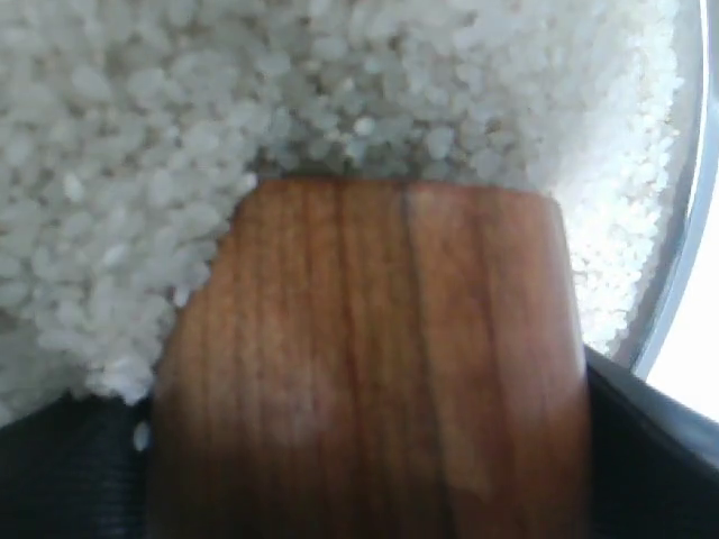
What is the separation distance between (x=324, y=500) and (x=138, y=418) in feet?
0.119

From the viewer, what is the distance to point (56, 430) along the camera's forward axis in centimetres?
7.8

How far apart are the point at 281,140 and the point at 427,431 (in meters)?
0.049

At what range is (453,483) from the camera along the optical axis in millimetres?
74

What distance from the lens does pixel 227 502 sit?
0.077 metres

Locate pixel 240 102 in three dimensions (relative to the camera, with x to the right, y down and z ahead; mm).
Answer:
(-18, -22, 84)

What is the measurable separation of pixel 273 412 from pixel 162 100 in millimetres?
46

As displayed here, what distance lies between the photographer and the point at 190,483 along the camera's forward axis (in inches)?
3.15

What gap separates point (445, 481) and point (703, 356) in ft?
0.646

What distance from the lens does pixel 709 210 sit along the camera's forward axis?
7.08 inches

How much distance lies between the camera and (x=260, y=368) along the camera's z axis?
0.251ft

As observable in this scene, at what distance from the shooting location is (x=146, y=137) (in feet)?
0.261

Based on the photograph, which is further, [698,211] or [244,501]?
[698,211]

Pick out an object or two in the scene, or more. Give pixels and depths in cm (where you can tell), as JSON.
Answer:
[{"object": "wooden cup", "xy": [371, 359], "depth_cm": 7.5}, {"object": "rice", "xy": [136, 147]}]

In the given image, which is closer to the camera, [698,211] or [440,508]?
[440,508]

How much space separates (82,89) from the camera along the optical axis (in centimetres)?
7.5

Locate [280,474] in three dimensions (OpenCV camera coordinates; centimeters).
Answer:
(-1.0, 3.0, 7.4)
